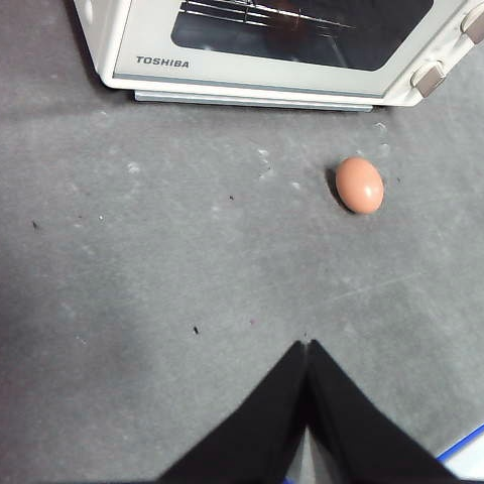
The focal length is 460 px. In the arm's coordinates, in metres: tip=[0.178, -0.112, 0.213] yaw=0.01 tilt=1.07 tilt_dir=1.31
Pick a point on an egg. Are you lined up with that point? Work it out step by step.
Egg: pixel (358, 182)
Spot straight below the gripper: (156, 481)
Error right in the picture: about 0.129 m
Error up in the picture: about 0.258 m
Picture right, in the arm's axes = (cos(yaw), sin(yaw)) = (cos(0.01), sin(0.01)) = (1.000, 0.010)
Picture up, in the arm's axes = (-sin(yaw), cos(yaw)) = (-0.010, 1.000)
Move = error right * picture right + error up * picture up = 0.129 * (1.000, 0.010) + 0.258 * (-0.010, 1.000) = (0.126, 0.259) m
New position = tip + move = (0.178, -0.112) + (0.126, 0.259) = (0.304, 0.147) m
Distance to move = sqrt(0.126^2 + 0.259^2) = 0.288 m
Lined up (within 0.02 m)? 0.288 >= 0.02, so no
